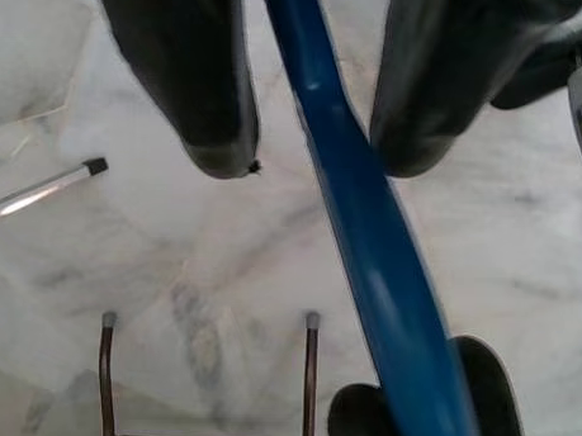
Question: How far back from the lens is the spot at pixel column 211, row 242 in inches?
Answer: roughly 34.7 inches

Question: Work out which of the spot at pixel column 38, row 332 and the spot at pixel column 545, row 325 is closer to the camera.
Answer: the spot at pixel column 545, row 325

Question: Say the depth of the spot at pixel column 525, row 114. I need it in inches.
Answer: roughly 28.7 inches

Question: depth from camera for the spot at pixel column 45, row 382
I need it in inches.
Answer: roughly 42.3 inches

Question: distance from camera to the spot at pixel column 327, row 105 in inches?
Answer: roughly 3.6 inches

